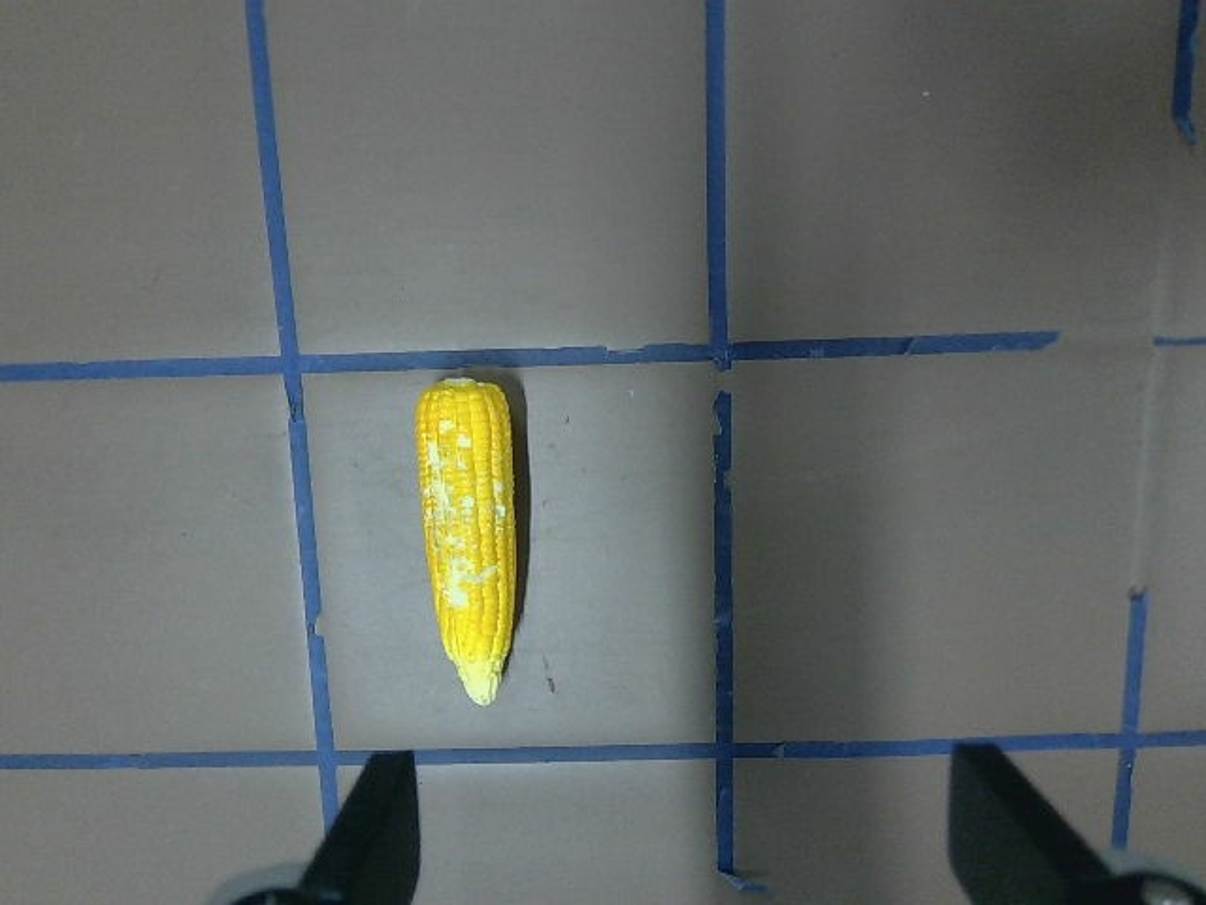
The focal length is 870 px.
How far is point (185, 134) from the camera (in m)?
0.459
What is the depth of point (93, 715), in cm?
51.9
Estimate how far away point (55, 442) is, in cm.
49.0
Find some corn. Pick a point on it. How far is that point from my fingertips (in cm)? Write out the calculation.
Where the fingertips would meet: pixel (675, 769), depth ≈ 16.0 cm
Corn: pixel (462, 419), depth ≈ 43.8 cm
Ahead = object depth - fingertip depth = 43.8 - 16.0 = 27.8 cm
Right of the fingertips ≈ -8.5 cm
Down from the fingertips ≈ -7.6 cm
Straight-line distance = √(ahead² + right² + down²) = √(27.8² + (-8.5)² + (-7.6)²) = 30.0 cm
